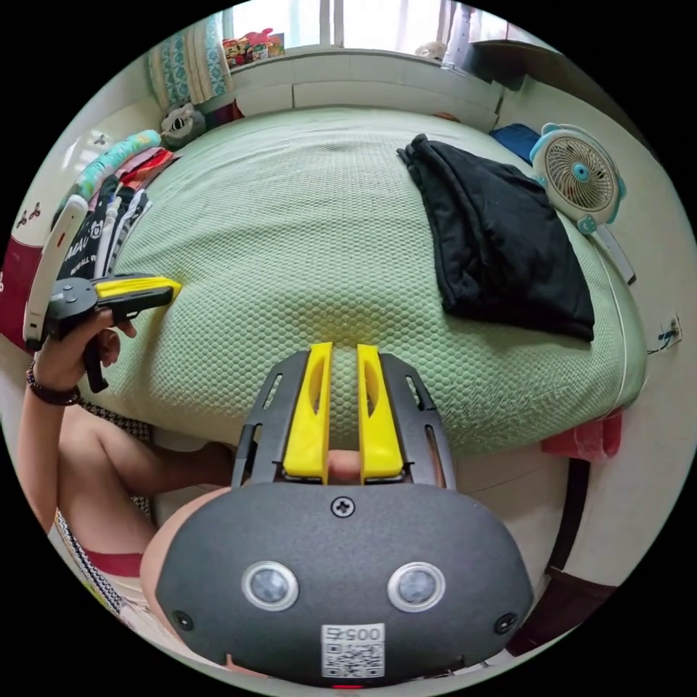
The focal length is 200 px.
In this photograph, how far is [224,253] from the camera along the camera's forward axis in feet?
0.712

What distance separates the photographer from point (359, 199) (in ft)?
0.768

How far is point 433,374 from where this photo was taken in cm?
16.7

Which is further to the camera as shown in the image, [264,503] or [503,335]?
[503,335]

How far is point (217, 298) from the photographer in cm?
19.3

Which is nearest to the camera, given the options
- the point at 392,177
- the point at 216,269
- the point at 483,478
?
the point at 216,269

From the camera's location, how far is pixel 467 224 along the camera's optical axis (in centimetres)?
17.0

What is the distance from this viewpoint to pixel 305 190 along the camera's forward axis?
0.247 metres

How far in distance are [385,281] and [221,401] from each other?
200mm

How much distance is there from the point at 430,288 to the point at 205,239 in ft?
1.036

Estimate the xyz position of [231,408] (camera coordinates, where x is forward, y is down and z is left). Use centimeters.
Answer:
(17.2, 5.2, 11.5)

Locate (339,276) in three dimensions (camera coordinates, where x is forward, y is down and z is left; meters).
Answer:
(0.195, -0.078, 0.011)

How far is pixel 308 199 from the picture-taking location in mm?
240

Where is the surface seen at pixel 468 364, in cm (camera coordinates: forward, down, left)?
(16.7, 0.9, -10.8)

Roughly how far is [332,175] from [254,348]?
0.309 metres

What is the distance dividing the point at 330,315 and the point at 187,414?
200 mm

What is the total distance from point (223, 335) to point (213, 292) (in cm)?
6.3

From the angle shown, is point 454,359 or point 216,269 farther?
point 216,269

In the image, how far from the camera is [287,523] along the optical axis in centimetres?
4.0

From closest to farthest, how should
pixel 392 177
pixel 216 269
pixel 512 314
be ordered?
1. pixel 512 314
2. pixel 216 269
3. pixel 392 177

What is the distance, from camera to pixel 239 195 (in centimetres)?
25.6

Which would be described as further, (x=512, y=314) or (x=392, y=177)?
(x=392, y=177)

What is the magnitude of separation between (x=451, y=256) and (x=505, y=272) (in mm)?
55
